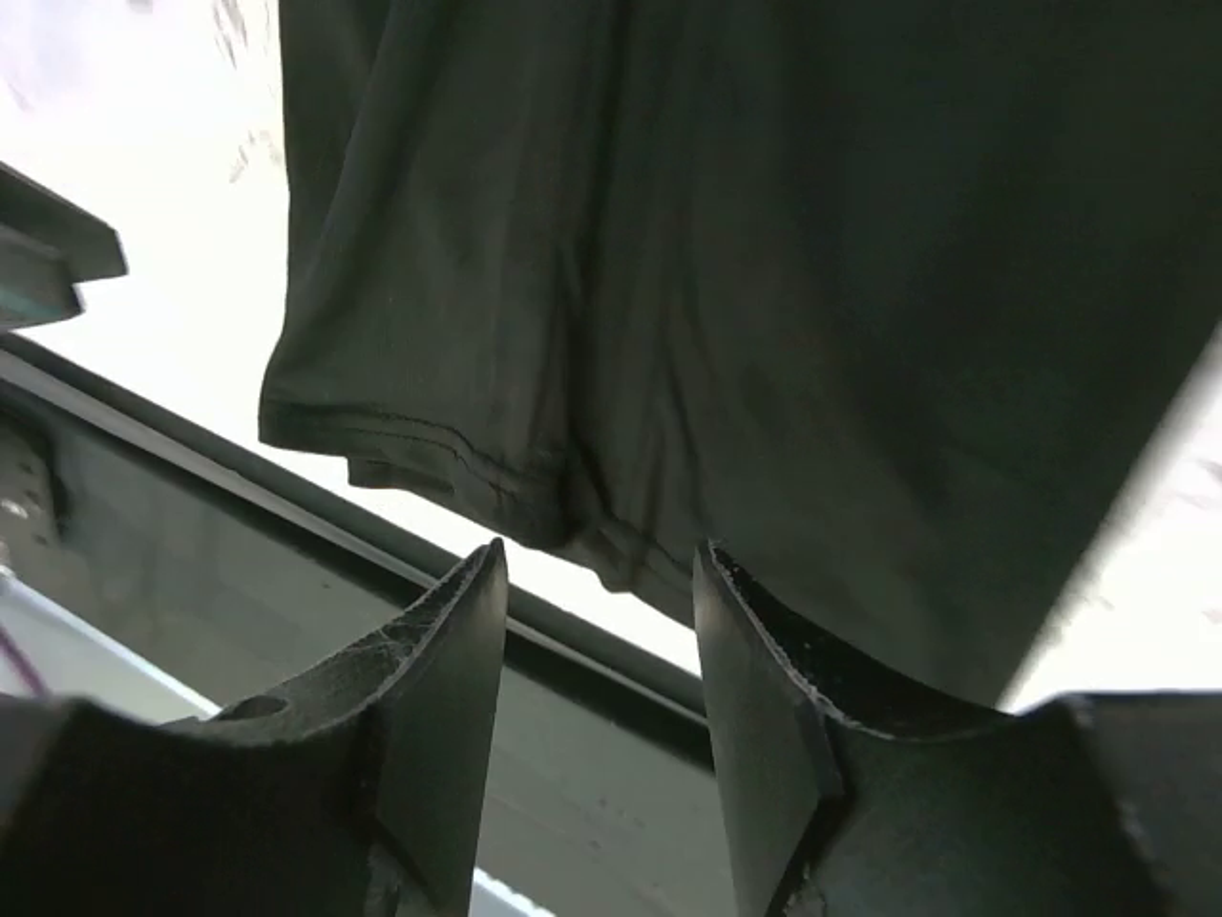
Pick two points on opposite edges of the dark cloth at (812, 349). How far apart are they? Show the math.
Actual span ≈ 22.8 cm
Edge pixels: (277, 349), (1201, 349)
Apparent span = 1201 - 277 = 924 px
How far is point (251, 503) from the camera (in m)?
0.29
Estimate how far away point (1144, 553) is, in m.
0.16
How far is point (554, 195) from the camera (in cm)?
17.5
